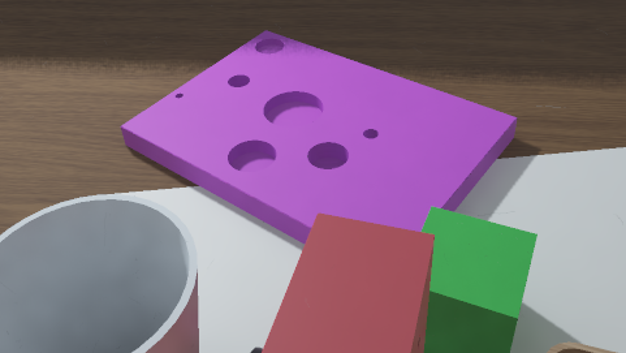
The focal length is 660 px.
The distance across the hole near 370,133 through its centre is 0.01 metres.
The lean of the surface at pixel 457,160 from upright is 90°.
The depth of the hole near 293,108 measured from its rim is 0.01 metres.
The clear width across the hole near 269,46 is 0.02 metres.
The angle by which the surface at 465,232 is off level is 0°.
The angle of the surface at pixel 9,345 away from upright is 8°.
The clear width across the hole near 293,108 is 0.04 metres.
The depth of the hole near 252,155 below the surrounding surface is 0.01 metres.
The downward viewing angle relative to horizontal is 42°.
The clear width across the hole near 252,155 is 0.03 metres.
